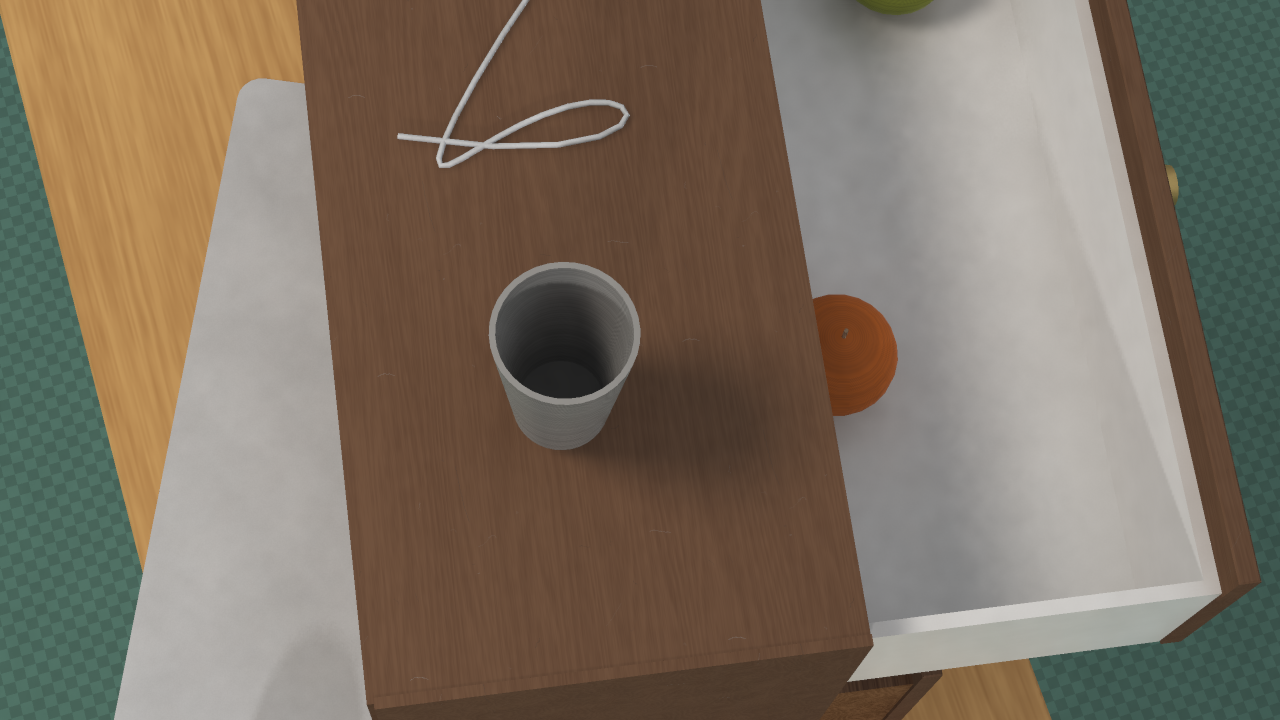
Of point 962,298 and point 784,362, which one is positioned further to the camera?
point 962,298

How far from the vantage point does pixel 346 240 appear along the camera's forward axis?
116.8 centimetres

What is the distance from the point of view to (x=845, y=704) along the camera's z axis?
1.343m

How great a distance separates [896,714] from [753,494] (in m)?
0.319

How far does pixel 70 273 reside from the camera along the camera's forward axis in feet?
4.913

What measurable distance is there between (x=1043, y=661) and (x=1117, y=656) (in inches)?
3.16

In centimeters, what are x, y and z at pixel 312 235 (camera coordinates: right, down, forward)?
(-22.2, -8.4, 151.5)

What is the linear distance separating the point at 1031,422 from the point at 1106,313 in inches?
3.21

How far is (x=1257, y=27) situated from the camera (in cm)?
263.7

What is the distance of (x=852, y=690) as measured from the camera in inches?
51.26

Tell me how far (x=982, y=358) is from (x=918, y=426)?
5.9cm

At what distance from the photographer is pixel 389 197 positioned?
3.861 ft

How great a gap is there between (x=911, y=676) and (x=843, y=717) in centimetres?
9.7

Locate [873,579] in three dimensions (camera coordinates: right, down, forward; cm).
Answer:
(13.4, 12.6, 128.4)

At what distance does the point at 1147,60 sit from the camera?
2616 mm

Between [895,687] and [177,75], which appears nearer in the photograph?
[895,687]

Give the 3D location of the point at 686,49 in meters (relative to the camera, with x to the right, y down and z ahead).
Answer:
(0.025, -0.169, 1.214)

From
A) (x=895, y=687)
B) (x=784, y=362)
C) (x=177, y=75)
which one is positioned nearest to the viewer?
(x=784, y=362)

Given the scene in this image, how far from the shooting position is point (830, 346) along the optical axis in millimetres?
1260

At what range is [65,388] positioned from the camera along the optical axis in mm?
2421

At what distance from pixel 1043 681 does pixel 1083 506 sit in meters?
1.109

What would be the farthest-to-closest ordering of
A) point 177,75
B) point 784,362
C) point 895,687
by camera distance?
1. point 177,75
2. point 895,687
3. point 784,362
